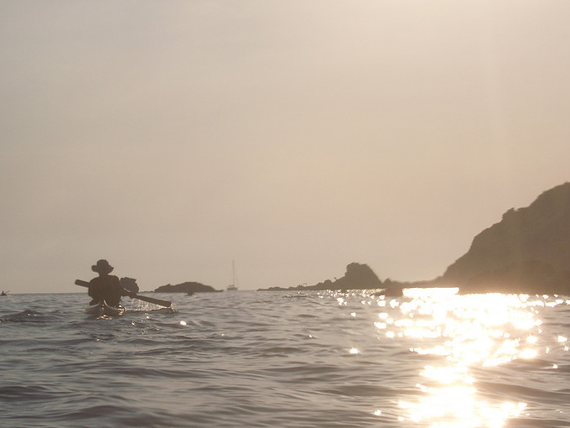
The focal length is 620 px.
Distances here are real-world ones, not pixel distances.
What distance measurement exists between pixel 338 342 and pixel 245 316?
514 inches

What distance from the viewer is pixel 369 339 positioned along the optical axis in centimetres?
2009

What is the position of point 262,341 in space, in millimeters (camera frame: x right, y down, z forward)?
(-664, 3827, 18463)

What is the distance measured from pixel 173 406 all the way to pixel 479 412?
445 centimetres

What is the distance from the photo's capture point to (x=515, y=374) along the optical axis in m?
12.8

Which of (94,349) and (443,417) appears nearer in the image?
(443,417)

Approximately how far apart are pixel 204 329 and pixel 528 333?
38.4ft

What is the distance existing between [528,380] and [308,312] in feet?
83.4

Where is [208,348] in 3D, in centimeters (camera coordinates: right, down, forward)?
(-203, 356, 1633)

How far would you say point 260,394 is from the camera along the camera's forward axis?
10.1 metres

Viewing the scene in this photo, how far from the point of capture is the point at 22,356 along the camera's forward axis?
1412 cm

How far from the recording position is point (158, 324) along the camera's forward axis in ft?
75.6

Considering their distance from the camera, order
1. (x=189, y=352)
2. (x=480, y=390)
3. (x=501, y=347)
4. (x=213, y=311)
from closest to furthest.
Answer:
1. (x=480, y=390)
2. (x=189, y=352)
3. (x=501, y=347)
4. (x=213, y=311)

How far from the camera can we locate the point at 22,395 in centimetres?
957

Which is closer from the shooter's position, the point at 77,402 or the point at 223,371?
the point at 77,402

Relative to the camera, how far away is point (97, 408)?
8.57 meters

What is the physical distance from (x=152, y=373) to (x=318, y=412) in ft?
14.1

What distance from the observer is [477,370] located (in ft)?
43.5

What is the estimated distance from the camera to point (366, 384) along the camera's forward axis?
11.2 m

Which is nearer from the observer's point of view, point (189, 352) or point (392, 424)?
point (392, 424)

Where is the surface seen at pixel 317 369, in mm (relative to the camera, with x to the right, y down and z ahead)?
(681, 3285, 13037)

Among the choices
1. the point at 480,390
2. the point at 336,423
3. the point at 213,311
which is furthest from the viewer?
the point at 213,311

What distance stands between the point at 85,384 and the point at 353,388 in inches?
181
